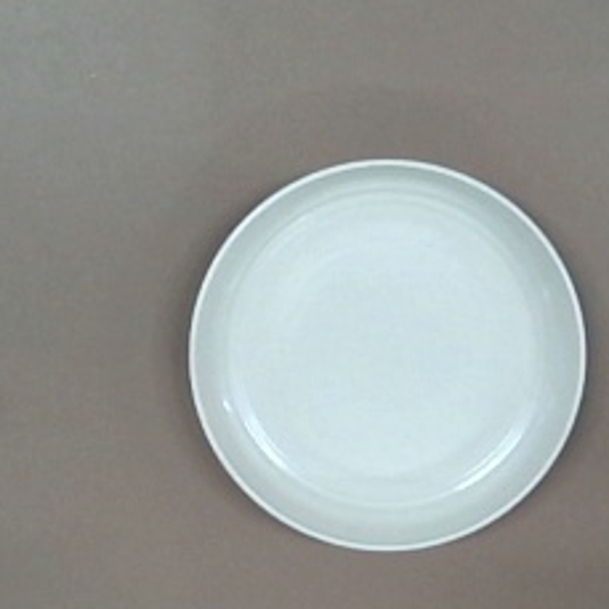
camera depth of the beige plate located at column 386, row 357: 0.537 m
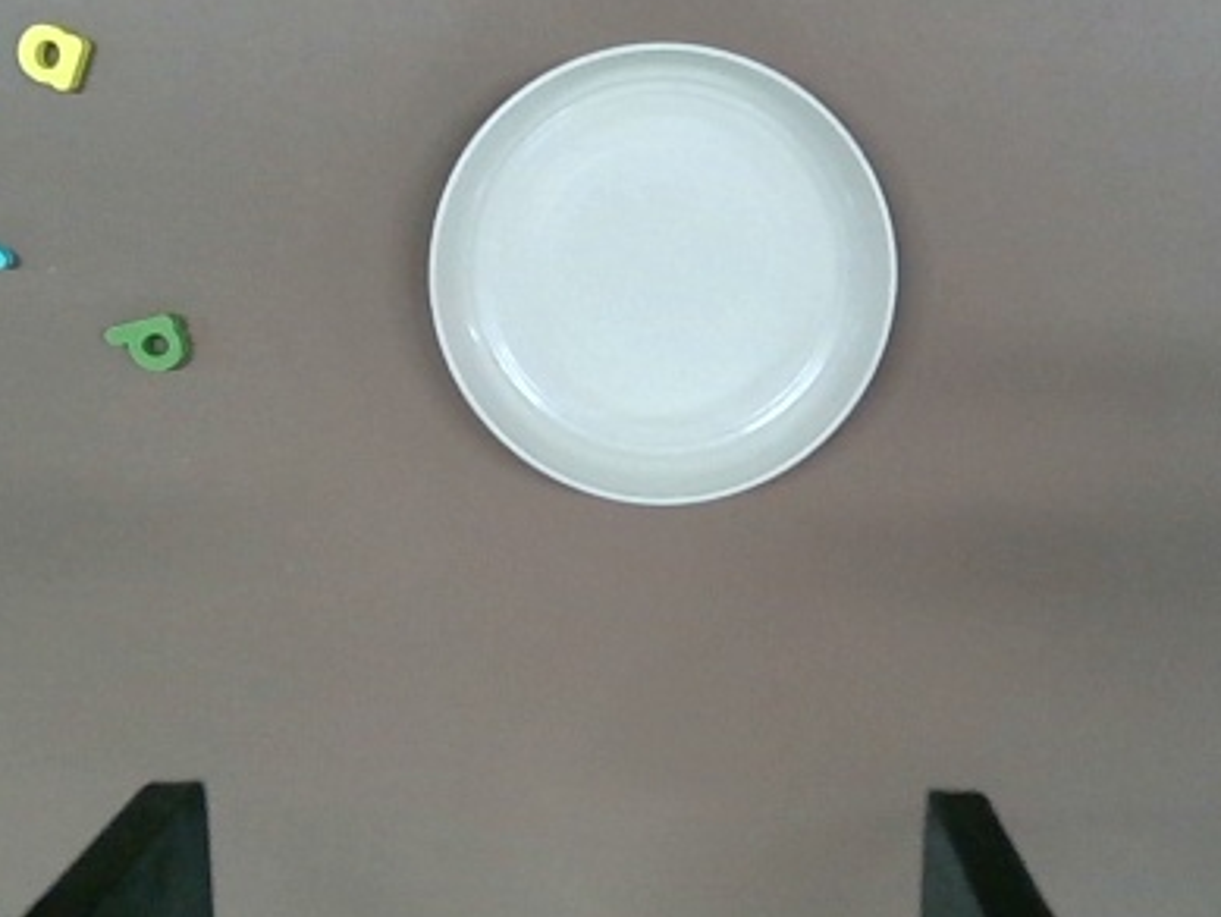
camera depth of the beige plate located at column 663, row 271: 0.537 m
